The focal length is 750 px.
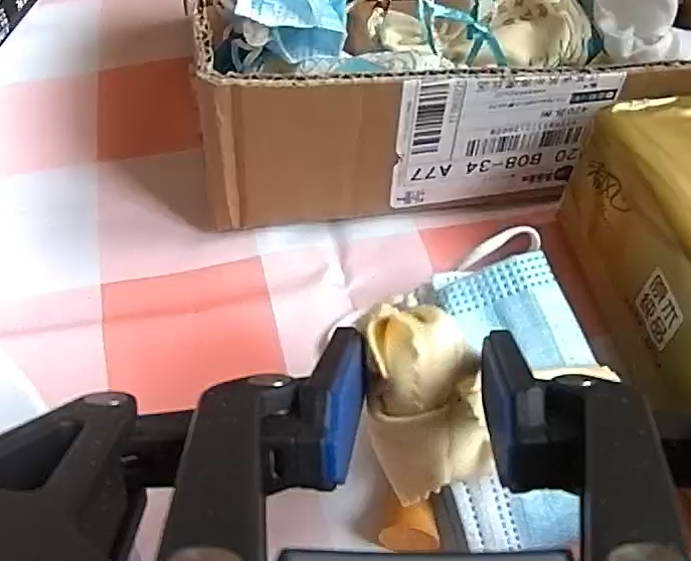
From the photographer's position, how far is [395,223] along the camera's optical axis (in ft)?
0.864

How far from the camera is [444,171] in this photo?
24.6cm

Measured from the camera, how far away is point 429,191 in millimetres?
254

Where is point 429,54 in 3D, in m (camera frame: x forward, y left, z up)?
(0.268, -0.031, 0.083)

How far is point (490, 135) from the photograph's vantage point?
9.27 inches

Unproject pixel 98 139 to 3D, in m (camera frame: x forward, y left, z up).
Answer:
(0.284, 0.099, 0.053)

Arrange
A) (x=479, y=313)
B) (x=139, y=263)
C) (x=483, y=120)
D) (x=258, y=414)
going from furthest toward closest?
(x=139, y=263)
(x=483, y=120)
(x=479, y=313)
(x=258, y=414)

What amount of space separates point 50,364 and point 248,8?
0.437 ft

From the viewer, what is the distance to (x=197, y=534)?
0.234 feet

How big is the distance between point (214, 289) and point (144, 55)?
0.129 m

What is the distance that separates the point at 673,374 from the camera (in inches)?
7.92

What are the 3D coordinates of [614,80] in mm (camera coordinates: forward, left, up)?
(224, -86, 63)

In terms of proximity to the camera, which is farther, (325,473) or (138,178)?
(138,178)

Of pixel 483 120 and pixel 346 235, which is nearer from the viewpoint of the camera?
pixel 483 120

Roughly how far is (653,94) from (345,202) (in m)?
0.110

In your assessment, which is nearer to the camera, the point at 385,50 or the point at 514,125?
the point at 514,125

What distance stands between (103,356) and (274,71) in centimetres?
11.6

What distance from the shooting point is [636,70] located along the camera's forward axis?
0.732 feet

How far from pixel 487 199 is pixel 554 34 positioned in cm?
6.8

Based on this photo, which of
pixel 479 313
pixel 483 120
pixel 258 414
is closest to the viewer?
pixel 258 414

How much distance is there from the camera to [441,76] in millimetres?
212

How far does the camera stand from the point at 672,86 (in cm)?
22.9

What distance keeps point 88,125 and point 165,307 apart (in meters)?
0.096
